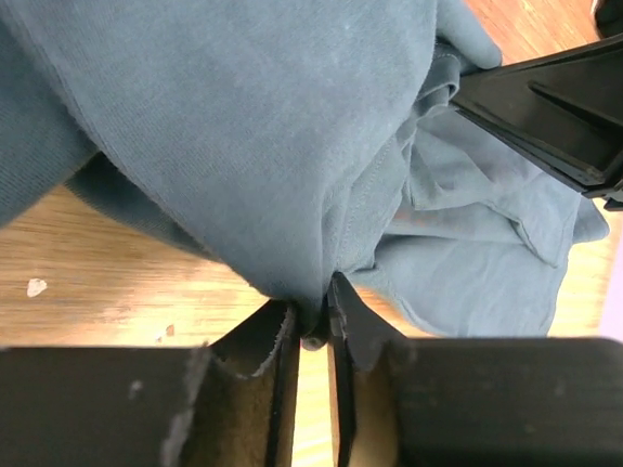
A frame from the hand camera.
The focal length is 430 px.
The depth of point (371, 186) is 18.0 cm.
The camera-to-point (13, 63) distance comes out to 9.7 cm.
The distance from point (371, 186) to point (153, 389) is 15.5 cm.
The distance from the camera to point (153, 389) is 3.2 cm.
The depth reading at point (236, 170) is 11.0 cm.
